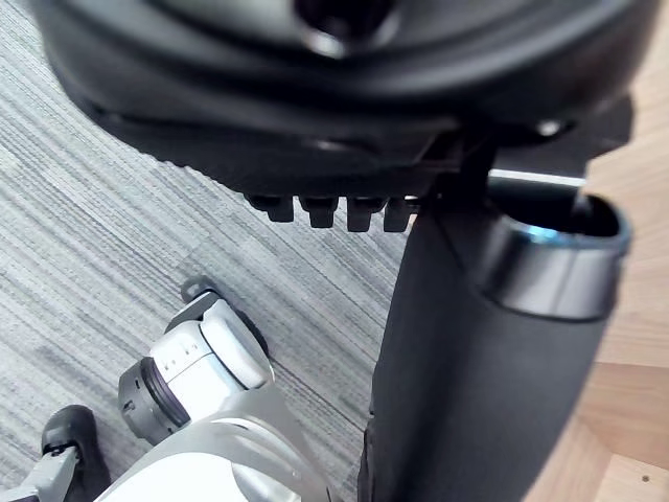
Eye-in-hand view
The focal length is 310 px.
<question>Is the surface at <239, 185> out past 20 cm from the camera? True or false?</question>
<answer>False.</answer>
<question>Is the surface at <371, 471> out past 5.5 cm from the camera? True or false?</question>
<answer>True.</answer>
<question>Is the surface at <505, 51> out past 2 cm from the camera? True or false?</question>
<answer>True.</answer>
